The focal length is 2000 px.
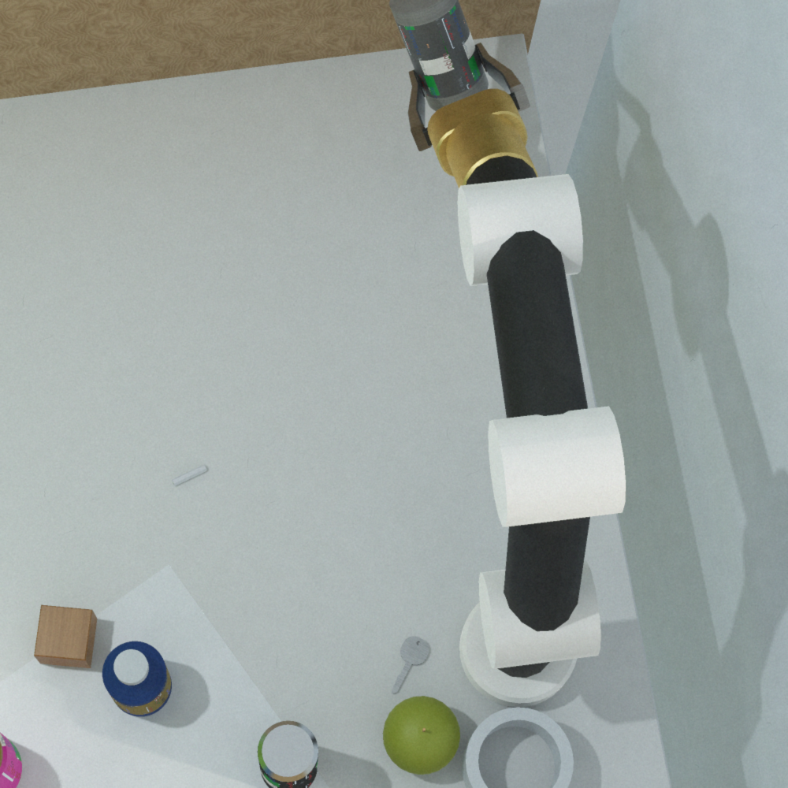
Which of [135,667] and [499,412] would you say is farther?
[499,412]

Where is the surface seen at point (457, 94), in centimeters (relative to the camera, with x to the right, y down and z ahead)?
(6.0, -28.5, 190.1)

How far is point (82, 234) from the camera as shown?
2011 millimetres

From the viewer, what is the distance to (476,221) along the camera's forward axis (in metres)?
1.629

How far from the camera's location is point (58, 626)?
1848mm

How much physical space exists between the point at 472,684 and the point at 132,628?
1.071 feet

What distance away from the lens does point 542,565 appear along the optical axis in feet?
5.251

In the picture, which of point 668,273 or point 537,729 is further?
point 668,273

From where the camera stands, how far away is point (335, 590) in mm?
1918

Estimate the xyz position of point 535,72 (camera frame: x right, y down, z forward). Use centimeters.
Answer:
(21.0, -47.8, 297.0)

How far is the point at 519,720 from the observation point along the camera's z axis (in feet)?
6.057

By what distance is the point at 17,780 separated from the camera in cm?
183.8

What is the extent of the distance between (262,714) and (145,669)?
0.521 feet

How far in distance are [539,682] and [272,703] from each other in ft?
0.827

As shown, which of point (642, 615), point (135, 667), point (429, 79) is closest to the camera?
point (135, 667)

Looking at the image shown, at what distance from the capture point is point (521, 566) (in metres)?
1.618

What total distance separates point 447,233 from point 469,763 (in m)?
0.539
